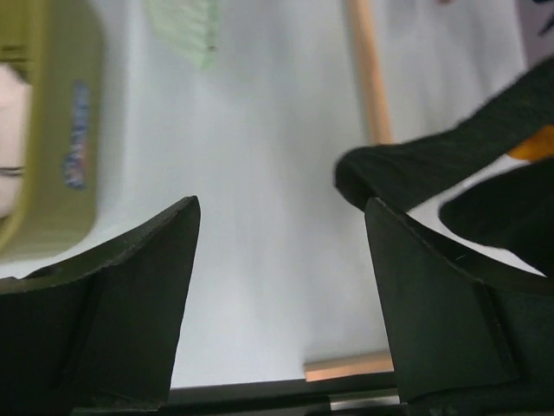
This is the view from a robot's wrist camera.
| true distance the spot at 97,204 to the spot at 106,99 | 14 centimeters |
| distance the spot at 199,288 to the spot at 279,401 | 17 centimeters |
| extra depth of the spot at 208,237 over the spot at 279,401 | 7 centimeters |
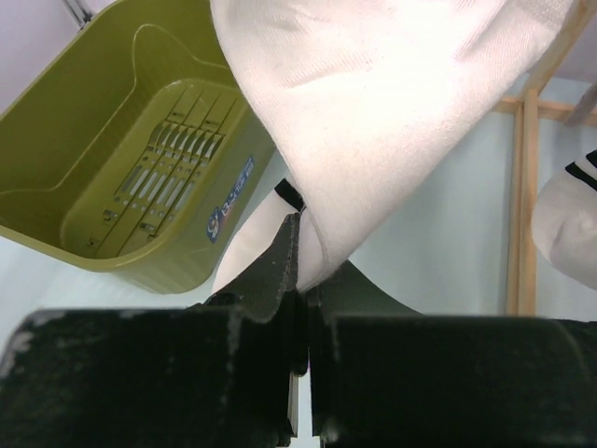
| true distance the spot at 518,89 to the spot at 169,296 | 62 centimeters |
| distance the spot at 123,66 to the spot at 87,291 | 33 centimeters |
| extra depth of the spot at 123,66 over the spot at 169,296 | 8 centimeters |
